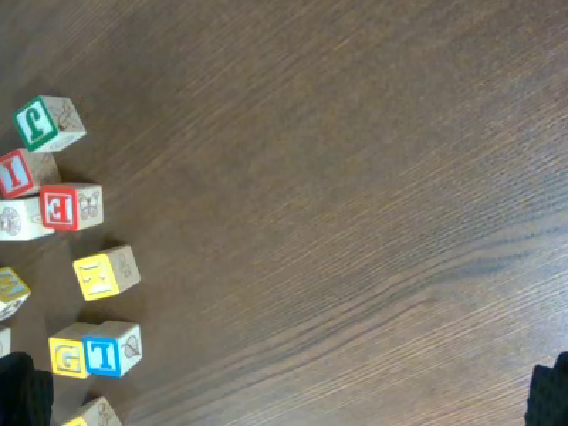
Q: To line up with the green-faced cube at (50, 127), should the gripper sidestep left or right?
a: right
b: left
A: b
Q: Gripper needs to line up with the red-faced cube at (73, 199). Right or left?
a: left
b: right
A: a
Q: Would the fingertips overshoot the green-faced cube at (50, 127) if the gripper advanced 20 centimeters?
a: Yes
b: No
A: b
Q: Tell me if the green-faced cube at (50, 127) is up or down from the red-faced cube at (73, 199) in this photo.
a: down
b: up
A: b
